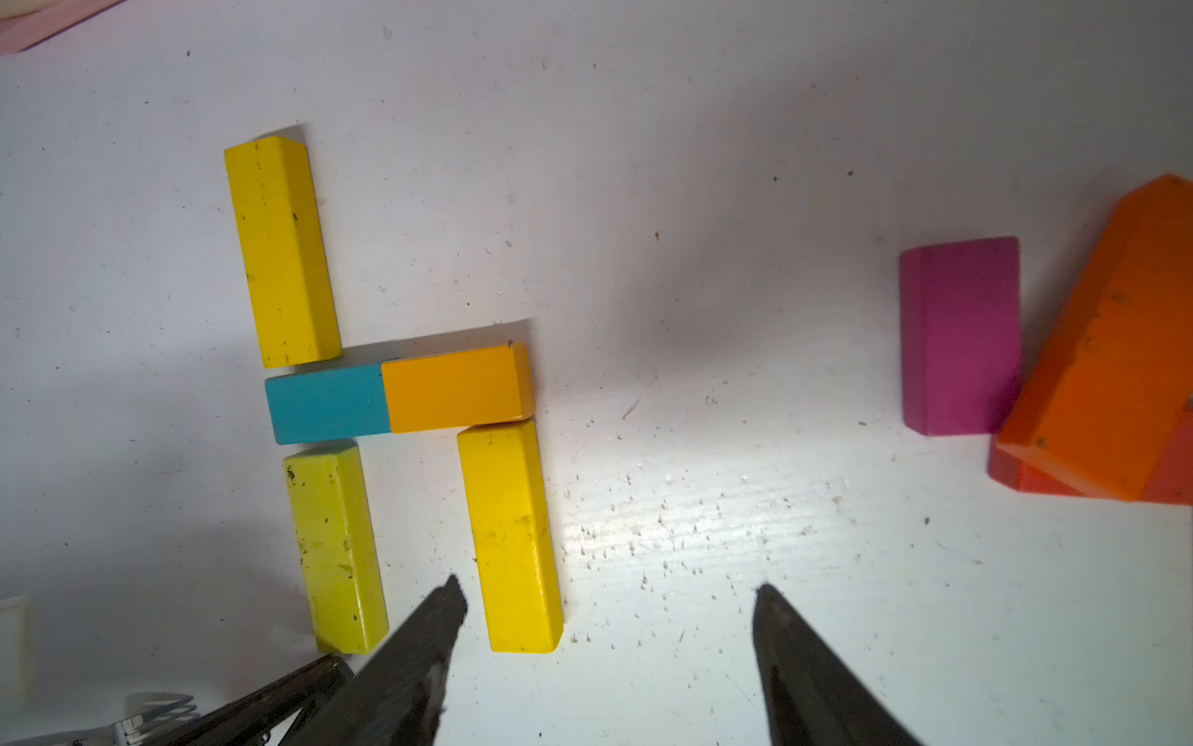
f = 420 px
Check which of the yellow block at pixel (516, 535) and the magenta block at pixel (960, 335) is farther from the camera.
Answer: the yellow block
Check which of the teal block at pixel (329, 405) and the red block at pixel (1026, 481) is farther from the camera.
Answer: the teal block
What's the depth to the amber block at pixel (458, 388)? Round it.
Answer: approx. 7 in
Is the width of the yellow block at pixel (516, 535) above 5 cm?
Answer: nope
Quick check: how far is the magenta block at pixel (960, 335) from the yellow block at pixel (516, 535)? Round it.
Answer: approx. 7 in
